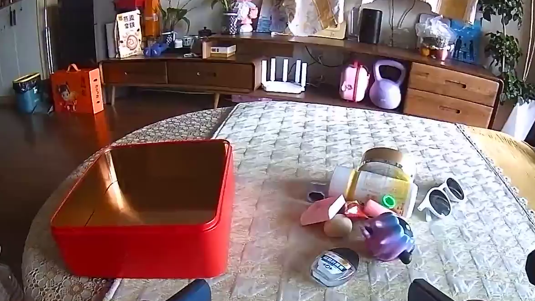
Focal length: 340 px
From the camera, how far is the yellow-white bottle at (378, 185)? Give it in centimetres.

41.0 cm

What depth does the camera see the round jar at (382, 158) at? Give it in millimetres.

420 mm

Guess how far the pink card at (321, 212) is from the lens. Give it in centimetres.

38.7 cm

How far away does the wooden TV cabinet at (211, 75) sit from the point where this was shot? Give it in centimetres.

186.1 cm

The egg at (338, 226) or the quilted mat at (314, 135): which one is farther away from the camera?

the quilted mat

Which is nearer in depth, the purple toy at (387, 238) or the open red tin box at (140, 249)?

the open red tin box

